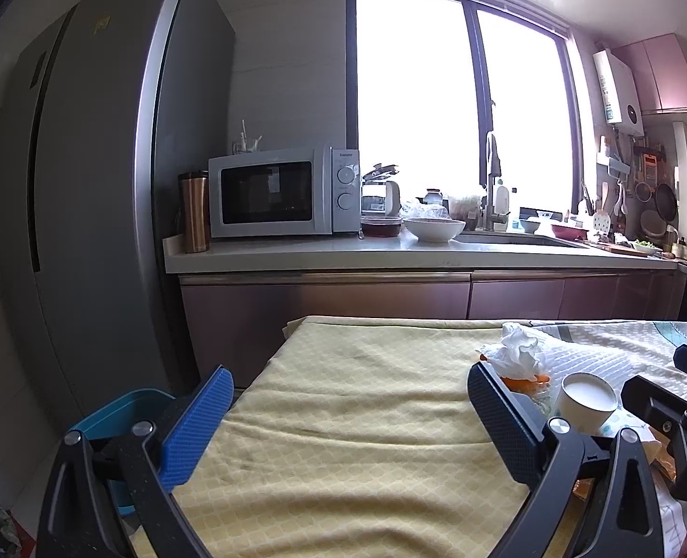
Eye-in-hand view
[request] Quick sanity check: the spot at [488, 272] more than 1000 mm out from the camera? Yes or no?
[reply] no
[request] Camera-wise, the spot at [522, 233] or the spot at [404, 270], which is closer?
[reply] the spot at [404, 270]
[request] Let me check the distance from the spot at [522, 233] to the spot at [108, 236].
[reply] about 1515 mm
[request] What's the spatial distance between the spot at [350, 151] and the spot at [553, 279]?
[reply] about 696 mm
